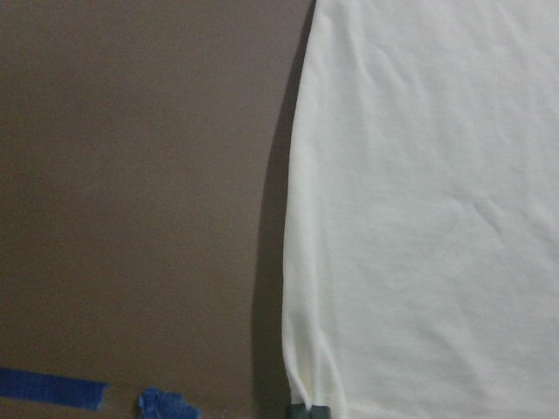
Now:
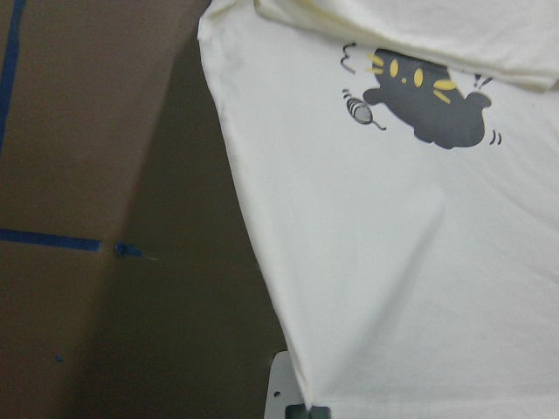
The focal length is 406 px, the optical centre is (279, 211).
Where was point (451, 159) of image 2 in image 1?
out of view
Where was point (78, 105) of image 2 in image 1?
[91, 92]
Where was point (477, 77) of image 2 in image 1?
out of view
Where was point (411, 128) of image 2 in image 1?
out of view
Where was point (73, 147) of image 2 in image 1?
[73, 175]
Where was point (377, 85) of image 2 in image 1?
out of view
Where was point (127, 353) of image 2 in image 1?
out of view
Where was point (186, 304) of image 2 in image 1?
out of view
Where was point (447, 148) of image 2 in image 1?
out of view
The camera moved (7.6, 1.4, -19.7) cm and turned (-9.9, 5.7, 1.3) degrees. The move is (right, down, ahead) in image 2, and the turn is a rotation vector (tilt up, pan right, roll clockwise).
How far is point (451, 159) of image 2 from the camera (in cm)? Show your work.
In image 1: out of view, so can't triangulate
Estimated depth ≈ 37.1 cm
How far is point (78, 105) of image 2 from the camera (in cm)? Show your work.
In image 1: (91, 92)
Lens distortion: small
Corrected for the turn = (91, 92) rotated by (9.9, -5.7, -1.3) degrees = (19, 7)
Shift in y = 7 − 105 = -98 px
Pixels from centre = 7 − 211 = -204 px
Depth = (focal length × move down − pixels from centre × move ahead) / shift = (406 × 1.4 − (-204) × (-19.7)) / (-98) = (568.4 − 4018.8) / (-98) = -3450.4 / (-98) = 35.2 cm
